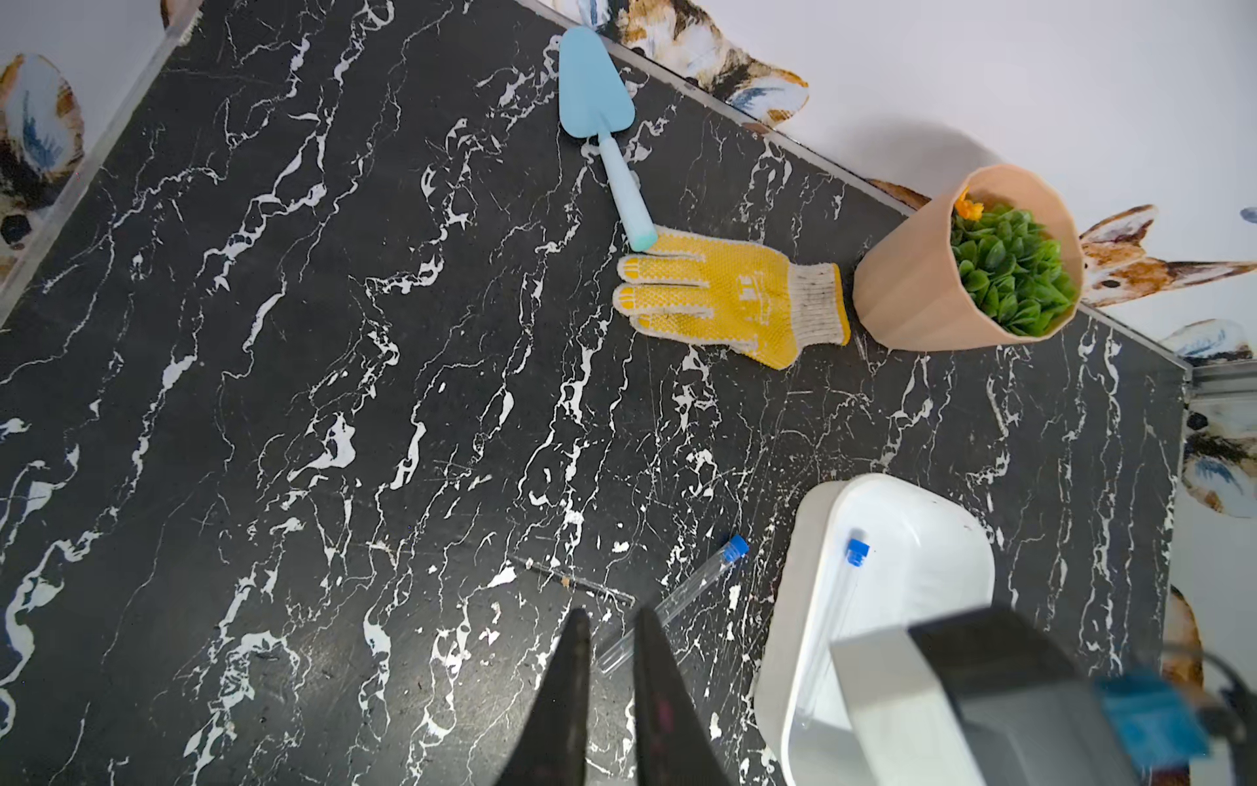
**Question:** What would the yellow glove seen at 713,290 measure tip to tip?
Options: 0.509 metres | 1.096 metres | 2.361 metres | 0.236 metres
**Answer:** 0.236 metres

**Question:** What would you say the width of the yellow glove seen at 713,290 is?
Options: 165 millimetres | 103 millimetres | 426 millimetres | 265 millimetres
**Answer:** 103 millimetres

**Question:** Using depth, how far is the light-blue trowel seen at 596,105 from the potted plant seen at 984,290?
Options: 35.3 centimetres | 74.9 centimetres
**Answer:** 35.3 centimetres

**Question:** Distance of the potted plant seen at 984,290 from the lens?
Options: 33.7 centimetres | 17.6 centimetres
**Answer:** 33.7 centimetres

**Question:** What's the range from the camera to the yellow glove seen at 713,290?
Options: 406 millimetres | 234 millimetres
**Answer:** 406 millimetres

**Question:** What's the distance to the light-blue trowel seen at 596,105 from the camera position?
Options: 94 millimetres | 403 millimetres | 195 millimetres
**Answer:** 403 millimetres

